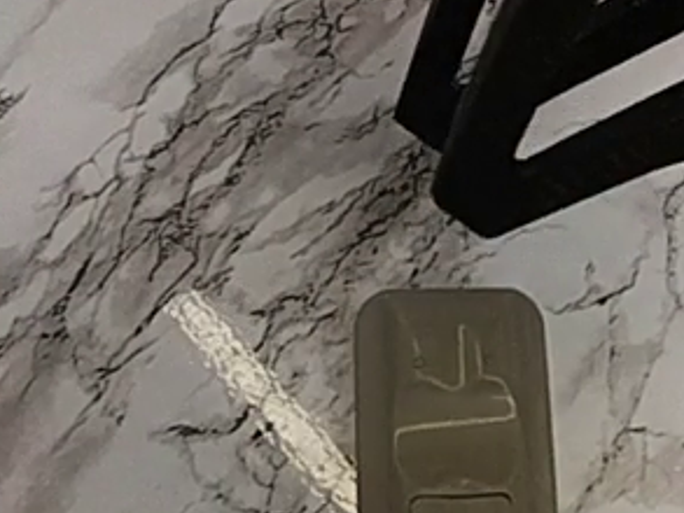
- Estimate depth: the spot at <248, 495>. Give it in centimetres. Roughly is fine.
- 20 cm
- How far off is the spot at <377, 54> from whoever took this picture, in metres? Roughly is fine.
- 0.26 m
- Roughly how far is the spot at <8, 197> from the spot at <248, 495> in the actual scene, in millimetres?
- 126 mm
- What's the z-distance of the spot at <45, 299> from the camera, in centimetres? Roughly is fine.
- 23 cm
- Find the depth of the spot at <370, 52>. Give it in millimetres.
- 256 mm
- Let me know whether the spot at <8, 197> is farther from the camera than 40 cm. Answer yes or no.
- No
